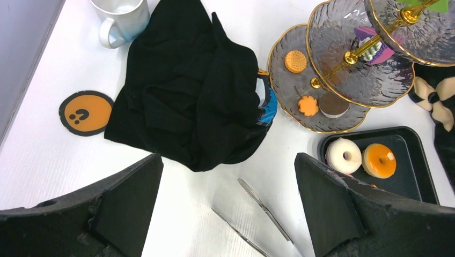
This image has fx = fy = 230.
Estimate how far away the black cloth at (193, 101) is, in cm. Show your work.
Actual span ≈ 26.0 cm
Edges: (172, 159), (221, 26)
Span in pixels = sqrt((221 - 172)^2 + (159 - 26)^2) = 142 px
Distance from the camera = focal length * actual span / span in pixels = 230 * 26.0 / 142 = 42.1 cm
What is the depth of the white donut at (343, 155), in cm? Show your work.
Actual span ≈ 7.0 cm
Edges: (329, 145), (359, 166)
Span in pixels = sqrt((359 - 329)^2 + (166 - 145)^2) = 37 px
Distance from the camera = focal length * actual span / span in pixels = 230 * 7.0 / 37 = 43.5 cm
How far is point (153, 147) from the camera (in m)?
0.383
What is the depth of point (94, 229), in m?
0.075
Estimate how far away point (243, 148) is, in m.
0.414
